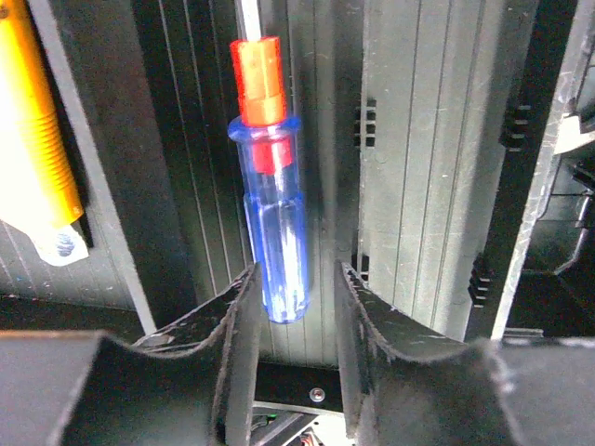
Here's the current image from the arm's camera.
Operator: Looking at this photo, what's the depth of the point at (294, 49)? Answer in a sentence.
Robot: I'd say 0.126 m.
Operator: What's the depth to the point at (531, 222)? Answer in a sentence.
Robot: It's 0.123 m away.
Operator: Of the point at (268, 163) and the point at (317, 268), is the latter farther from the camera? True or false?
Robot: true
